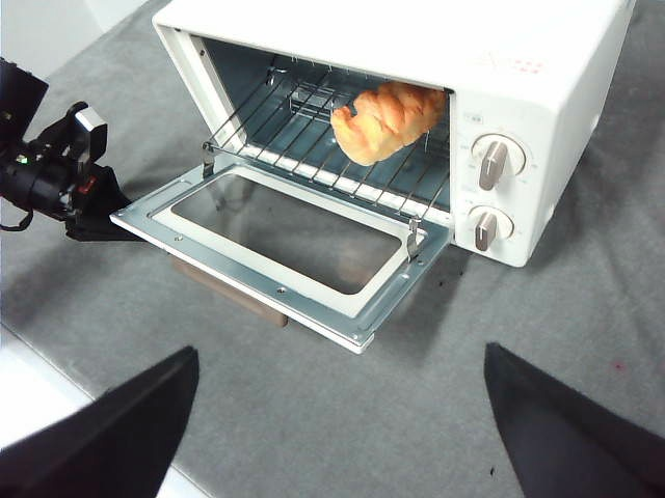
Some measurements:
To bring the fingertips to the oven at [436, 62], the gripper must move 6.3 centimeters right, 7.4 centimeters up and 22.9 centimeters forward.
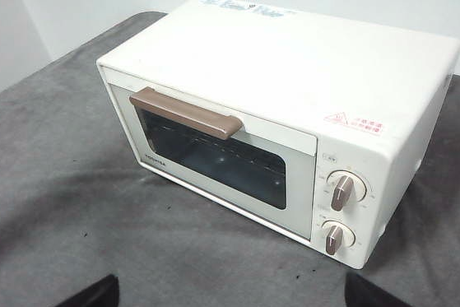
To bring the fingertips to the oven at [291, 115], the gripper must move 5.5 centimeters right, 1.8 centimeters up and 23.8 centimeters forward.
